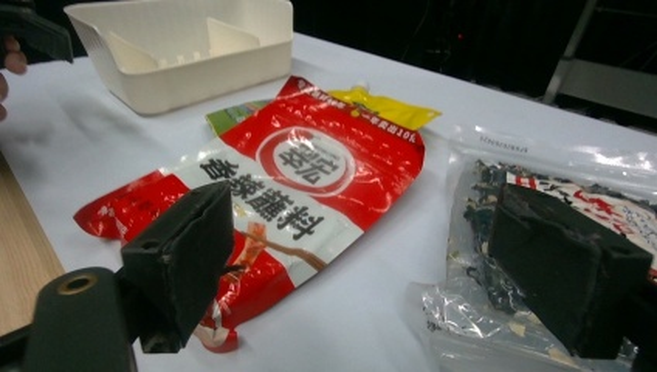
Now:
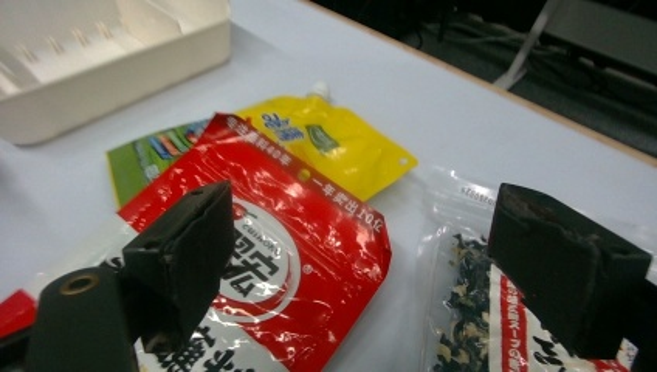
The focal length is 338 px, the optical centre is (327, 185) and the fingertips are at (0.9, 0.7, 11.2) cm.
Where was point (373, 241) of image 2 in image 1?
[411, 148]
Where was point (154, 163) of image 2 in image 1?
[241, 115]
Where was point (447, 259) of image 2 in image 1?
[470, 172]
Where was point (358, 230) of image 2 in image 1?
[399, 142]
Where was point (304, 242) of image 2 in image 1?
[357, 152]
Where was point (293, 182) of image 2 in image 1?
[347, 117]
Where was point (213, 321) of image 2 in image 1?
[291, 192]
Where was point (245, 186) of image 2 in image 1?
[311, 121]
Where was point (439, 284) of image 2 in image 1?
[464, 184]
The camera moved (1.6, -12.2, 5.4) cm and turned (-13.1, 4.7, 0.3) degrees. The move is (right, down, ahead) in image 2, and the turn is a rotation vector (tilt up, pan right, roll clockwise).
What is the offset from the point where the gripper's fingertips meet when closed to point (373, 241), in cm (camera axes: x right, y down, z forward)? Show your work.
Same point in image 1: (411, 148)
Lens distortion: small
Without the rotation = (411, 148) rotated by (13.1, -4.7, -0.3) degrees = (385, 67)
Shift in y = 67 - 241 = -174 px
Pixels from centre = 67 - 185 = -118 px
Depth = (focal length * move down - pixels from centre * move ahead) / shift = (338 * (-12.2) - (-118) * 5.4) / (-174) = (-4123.6 - (-637.2)) / (-174) = -3486.4 / (-174) = 20.0 cm
Right of the camera = (x - centre x) * depth / focal length = (373 - 327) * 20.0 / 338 = 2.7 cm
Down from the camera = (y - centre y) * depth / focal length = (241 - 185) * 20.0 / 338 = 3.3 cm
Offset = (right, down, depth) - fingertips = (2.7, 3.3, 20.0) - (0.9, 0.7, 11.2) = (1.8, 2.6, 8.8) cm
Would the fingertips close on that exact spot? no
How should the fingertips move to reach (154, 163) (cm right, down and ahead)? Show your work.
Same point in image 1: (241, 115)
Lens distortion: small
Without the rotation = (241, 115) rotated by (13.1, -4.7, -0.3) degrees = (202, 26)
Shift in y = 26 - 163 = -137 px
Pixels from centre = 26 - 185 = -159 px
Depth = (focal length * move down - pixels from centre * move ahead) / shift = (338 * (-12.2) - (-159) * 5.4) / (-137) = (-4123.6 - (-858.6)) / (-137) = -3265 / (-137) = 23.8 cm
Right of the camera = (x - centre x) * depth / focal length = (154 - 327) * 23.8 / 338 = -12.2 cm
Down from the camera = (y - centre y) * depth / focal length = (163 - 185) * 23.8 / 338 = -1.5 cm
Offset = (right, down, depth) - fingertips = (-12.2, -1.5, 23.8) - (0.9, 0.7, 11.2) = (-13.1, -2.2, 12.6) cm
Would the fingertips close on that exact spot? no
